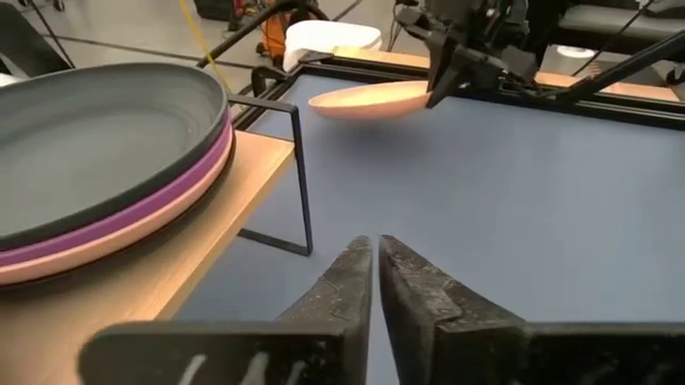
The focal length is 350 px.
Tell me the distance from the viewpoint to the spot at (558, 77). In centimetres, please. 69.8 centimetres.
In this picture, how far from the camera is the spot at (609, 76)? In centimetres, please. 56.1 centimetres.
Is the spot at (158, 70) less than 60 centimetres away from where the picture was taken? Yes.
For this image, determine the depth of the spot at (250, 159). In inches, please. 10.5 inches.
